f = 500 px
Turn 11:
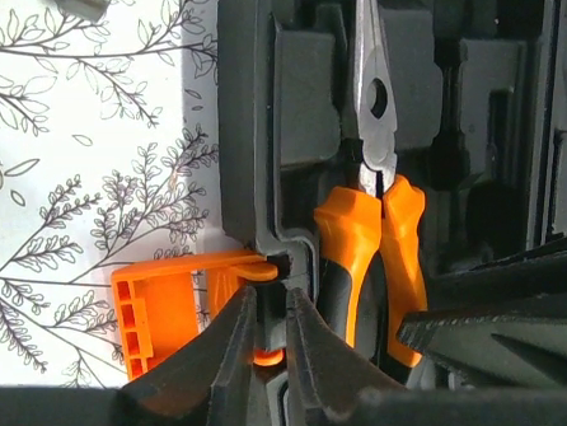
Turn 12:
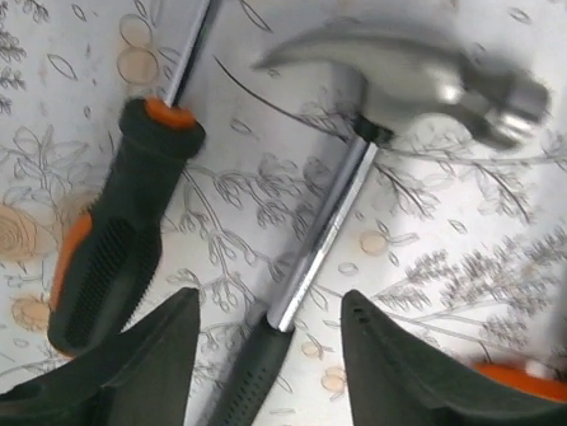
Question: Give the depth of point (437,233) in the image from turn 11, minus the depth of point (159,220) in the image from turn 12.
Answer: 7.4 centimeters

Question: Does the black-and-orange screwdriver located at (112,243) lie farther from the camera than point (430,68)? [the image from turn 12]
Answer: yes

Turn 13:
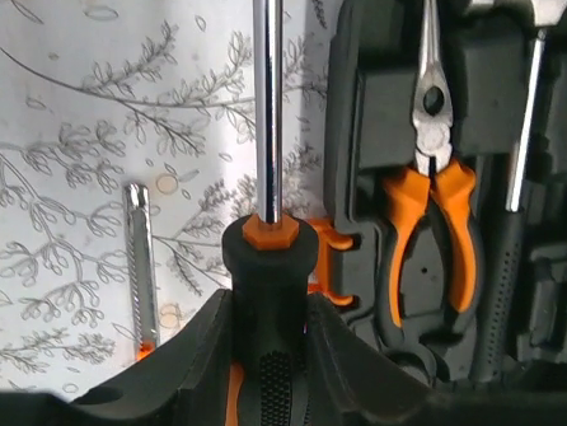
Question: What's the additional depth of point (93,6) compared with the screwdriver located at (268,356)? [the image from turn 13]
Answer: about 5.2 centimeters

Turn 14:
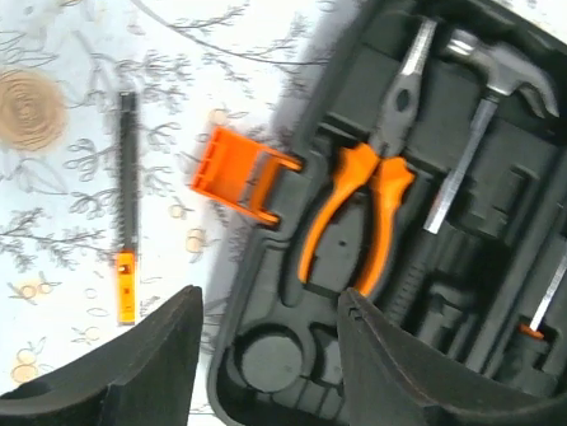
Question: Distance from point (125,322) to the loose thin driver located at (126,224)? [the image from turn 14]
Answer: about 5.4 centimeters

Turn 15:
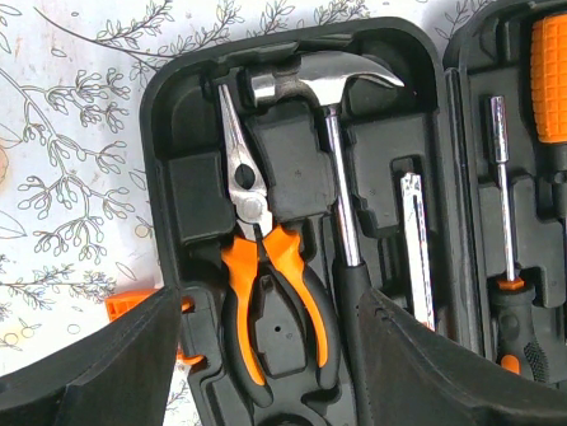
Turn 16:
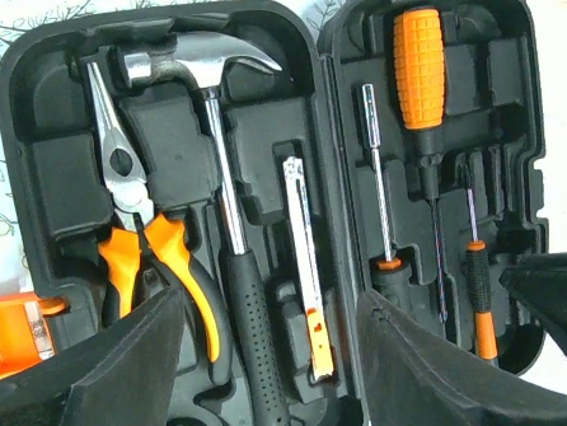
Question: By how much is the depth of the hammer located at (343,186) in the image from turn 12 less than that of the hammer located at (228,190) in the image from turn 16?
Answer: 8.4 centimeters

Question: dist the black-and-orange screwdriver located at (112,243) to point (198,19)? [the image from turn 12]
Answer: about 6.9 centimeters

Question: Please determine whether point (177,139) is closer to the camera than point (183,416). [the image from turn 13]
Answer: no

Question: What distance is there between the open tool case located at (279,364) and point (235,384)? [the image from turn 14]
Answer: about 2.6 centimeters

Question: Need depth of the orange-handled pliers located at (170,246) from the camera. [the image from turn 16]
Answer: about 22.5 centimeters

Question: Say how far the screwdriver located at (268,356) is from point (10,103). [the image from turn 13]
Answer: about 14.0 centimeters

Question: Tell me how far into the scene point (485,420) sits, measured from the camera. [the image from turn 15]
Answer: about 6.1 centimeters

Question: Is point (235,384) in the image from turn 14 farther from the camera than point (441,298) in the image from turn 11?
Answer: yes

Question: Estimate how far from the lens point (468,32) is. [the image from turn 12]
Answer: about 13.4 centimeters

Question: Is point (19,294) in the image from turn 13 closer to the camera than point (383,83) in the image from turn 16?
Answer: yes

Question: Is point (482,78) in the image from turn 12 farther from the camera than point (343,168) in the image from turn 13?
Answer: no

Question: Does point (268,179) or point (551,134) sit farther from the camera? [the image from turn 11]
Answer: point (551,134)

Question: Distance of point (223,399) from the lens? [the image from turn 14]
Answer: about 25.3 centimeters

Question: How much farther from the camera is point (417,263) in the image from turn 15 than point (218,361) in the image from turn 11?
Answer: 16.4 centimeters

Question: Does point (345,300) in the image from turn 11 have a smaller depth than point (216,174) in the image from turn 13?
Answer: yes

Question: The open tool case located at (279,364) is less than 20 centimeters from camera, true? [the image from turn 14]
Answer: no

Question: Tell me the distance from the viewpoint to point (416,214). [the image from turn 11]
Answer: about 17.1 centimeters

